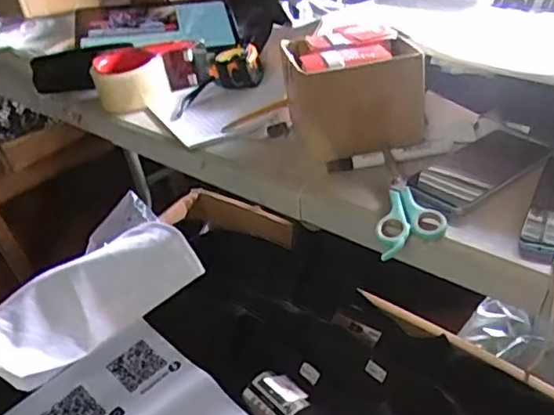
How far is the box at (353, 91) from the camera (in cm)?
69.4
